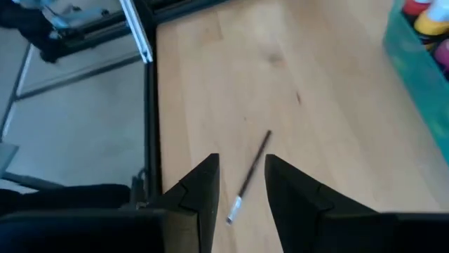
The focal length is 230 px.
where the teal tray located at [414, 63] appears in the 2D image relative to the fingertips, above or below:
above
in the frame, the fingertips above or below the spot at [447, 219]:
above
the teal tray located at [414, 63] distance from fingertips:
0.315 m
